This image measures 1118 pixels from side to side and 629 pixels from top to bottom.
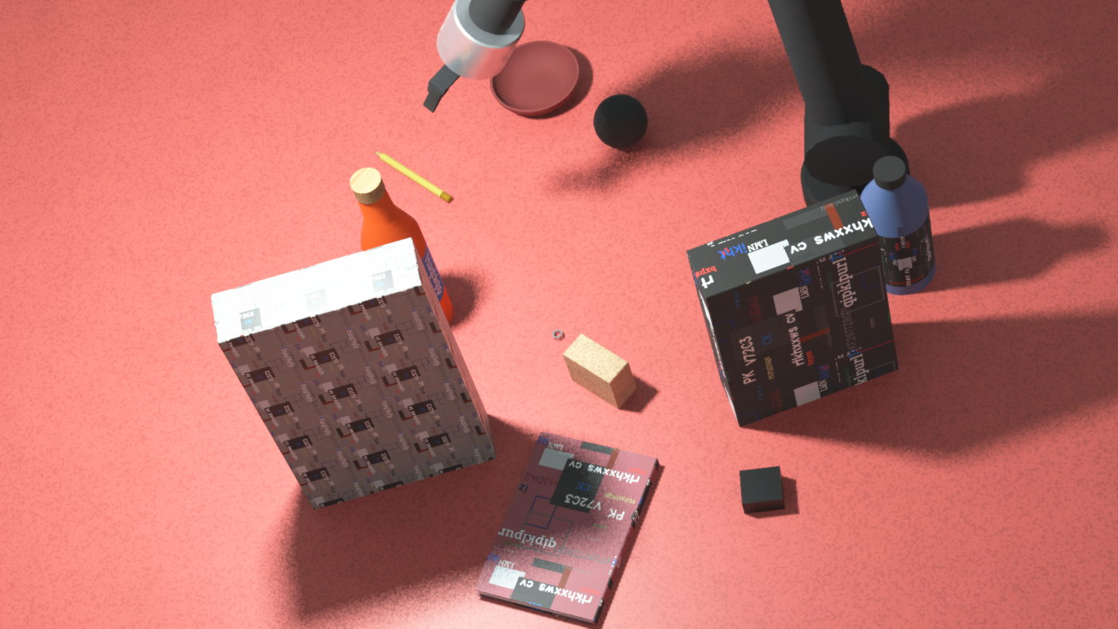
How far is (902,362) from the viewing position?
2.31 meters

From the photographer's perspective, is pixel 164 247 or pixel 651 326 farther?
pixel 164 247

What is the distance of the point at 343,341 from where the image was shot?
2.14 meters

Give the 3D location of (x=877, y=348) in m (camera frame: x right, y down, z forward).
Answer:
(0.299, 0.032, 2.267)

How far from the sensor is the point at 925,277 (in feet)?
7.68

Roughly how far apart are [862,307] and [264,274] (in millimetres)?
667

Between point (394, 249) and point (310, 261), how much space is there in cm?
41.6

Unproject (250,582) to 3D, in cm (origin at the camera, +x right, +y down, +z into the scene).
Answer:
(-29.7, 25.8, 231.9)

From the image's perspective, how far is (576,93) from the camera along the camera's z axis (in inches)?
101.35

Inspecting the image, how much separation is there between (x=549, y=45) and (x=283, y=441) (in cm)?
58.5

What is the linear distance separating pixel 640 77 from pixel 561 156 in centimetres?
12.6

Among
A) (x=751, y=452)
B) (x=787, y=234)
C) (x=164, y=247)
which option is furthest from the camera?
(x=164, y=247)

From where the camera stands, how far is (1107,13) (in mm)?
2494

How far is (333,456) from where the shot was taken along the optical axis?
7.482 feet

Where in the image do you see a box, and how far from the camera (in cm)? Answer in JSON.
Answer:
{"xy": [796, 307], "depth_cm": 217.6}

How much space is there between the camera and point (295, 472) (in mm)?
2290

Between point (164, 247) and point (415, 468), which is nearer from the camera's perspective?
point (415, 468)

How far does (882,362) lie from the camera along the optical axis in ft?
7.51

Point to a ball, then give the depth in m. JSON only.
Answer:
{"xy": [620, 121], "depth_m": 2.477}
